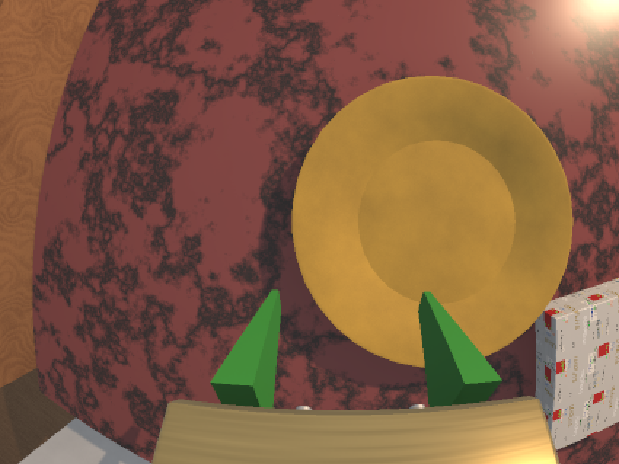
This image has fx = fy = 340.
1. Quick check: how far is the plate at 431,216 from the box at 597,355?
My estimate is 20.6 cm.
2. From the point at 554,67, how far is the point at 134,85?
The distance is about 41.4 cm.
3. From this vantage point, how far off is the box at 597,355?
It's 20.5 cm away.
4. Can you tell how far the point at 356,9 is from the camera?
Estimated at 25.9 cm.
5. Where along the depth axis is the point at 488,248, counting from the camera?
Around 25.2 cm.
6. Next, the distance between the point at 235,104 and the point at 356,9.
About 14.1 cm.
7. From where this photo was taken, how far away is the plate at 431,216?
It's roughly 25.8 cm from the lens.
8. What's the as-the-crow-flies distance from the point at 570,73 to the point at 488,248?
20.0 cm
